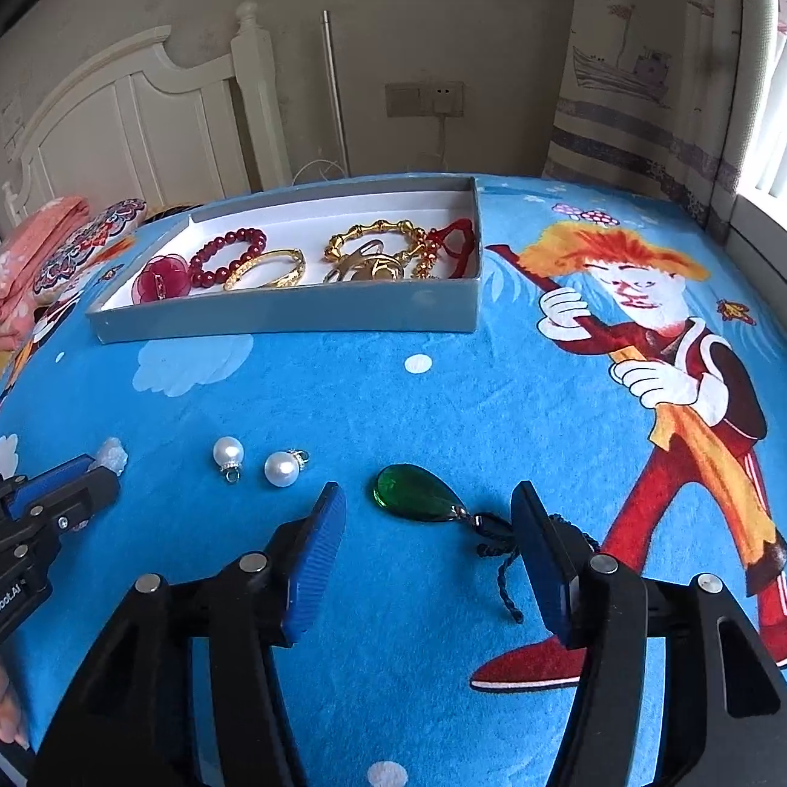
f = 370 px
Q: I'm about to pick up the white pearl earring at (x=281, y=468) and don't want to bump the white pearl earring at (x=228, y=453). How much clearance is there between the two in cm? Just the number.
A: 1.6
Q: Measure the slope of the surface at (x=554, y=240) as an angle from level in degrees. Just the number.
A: 0
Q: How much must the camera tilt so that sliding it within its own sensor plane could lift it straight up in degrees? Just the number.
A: 49
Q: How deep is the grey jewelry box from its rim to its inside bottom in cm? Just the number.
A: 2.9
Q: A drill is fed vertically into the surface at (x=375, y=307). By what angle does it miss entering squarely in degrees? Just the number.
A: 88
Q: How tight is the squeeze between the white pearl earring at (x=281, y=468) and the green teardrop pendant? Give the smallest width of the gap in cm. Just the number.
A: 3.1
